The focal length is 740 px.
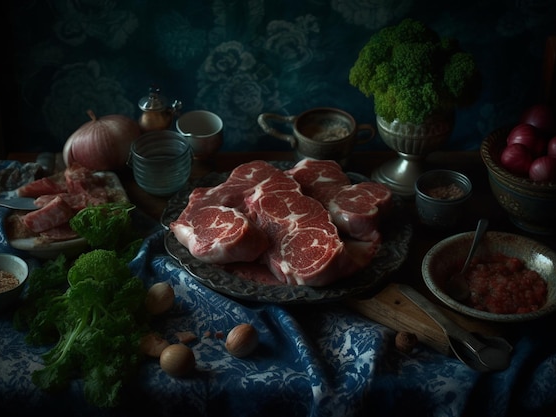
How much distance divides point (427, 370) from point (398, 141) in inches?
31.0

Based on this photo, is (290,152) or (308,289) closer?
(308,289)

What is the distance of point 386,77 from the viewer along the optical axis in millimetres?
2183

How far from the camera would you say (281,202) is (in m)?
2.11

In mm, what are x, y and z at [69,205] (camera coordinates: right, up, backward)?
(-609, 9, -2161)

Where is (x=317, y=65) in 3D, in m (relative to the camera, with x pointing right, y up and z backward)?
(0.14, 0.50, -2.59)

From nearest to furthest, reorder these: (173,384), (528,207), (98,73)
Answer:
(173,384), (528,207), (98,73)

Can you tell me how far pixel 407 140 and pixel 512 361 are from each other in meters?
0.78

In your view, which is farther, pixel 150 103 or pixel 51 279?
pixel 150 103

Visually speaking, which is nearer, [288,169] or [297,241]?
[297,241]

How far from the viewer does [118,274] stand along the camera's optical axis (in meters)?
1.86

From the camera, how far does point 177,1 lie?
2.47 m

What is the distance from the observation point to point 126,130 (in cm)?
241

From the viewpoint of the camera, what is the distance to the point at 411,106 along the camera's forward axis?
7.01ft

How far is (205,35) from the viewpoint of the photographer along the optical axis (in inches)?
99.8

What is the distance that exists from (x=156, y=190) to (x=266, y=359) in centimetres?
76

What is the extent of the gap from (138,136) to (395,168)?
2.78ft

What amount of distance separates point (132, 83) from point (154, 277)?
0.88m

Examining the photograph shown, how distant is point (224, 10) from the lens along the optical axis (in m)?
2.48

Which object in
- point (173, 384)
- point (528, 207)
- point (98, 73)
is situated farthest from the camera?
point (98, 73)

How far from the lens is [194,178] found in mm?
2455

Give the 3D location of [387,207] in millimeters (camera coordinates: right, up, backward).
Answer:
(315, 3, -2146)

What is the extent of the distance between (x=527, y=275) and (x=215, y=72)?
4.17ft
